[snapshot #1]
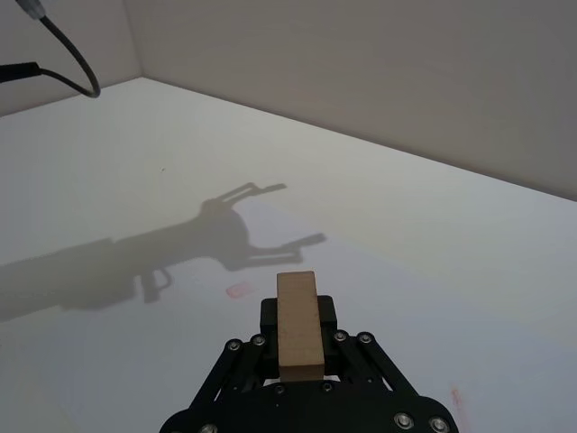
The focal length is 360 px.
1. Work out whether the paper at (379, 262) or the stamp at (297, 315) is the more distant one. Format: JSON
{"result": "paper"}
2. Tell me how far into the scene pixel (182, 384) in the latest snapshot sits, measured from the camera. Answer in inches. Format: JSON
{"result_in": 8.0}
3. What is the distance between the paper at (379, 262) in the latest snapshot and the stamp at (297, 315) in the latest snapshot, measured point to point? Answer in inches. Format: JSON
{"result_in": 5.8}
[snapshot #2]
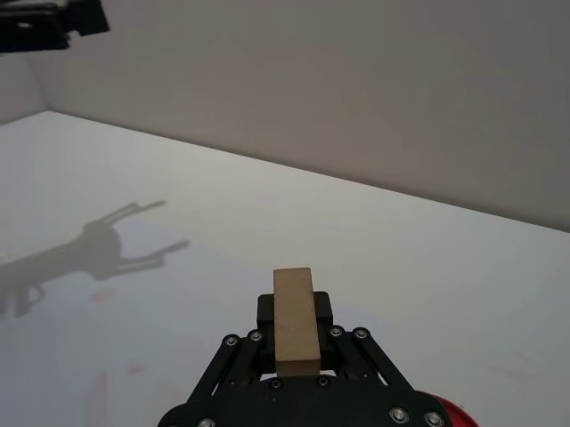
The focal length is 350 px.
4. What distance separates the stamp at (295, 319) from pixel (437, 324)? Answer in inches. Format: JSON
{"result_in": 6.6}
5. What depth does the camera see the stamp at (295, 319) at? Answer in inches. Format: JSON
{"result_in": 5.7}
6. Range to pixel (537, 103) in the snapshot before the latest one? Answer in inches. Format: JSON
{"result_in": 12.6}
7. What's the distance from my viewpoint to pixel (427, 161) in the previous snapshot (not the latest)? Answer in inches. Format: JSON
{"result_in": 15.8}
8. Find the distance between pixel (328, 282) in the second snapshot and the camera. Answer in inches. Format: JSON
{"result_in": 11.9}
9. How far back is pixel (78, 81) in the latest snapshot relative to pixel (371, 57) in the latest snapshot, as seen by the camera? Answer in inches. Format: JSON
{"result_in": 10.4}
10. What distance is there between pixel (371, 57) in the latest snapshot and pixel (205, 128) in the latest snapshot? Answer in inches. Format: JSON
{"result_in": 10.7}
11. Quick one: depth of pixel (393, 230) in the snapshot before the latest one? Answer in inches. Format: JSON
{"result_in": 12.2}
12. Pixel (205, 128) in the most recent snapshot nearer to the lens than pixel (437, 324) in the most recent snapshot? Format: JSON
{"result": false}
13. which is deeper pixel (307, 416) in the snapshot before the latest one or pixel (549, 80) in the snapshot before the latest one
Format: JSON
{"result": "pixel (549, 80) in the snapshot before the latest one"}
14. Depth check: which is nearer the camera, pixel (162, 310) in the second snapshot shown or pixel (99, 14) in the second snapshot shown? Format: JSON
{"result": "pixel (99, 14) in the second snapshot shown"}
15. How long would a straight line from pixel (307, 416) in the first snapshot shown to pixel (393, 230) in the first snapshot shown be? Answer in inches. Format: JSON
{"result_in": 9.2}
